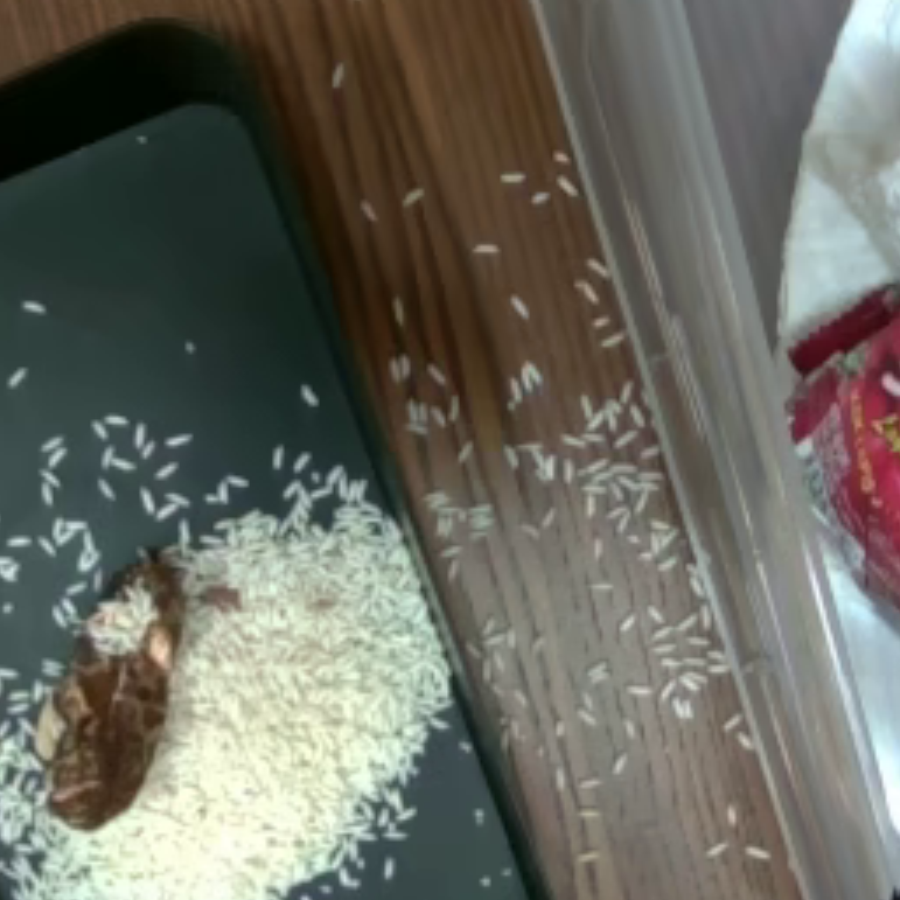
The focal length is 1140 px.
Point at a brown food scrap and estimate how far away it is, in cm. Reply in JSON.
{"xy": [110, 702], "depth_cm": 29.4}
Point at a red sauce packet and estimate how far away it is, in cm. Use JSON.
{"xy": [880, 428], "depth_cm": 26.2}
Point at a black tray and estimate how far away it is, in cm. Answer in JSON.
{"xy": [89, 194], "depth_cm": 29.6}
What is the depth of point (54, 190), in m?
0.30
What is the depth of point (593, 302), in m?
0.29
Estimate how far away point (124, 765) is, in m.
0.29
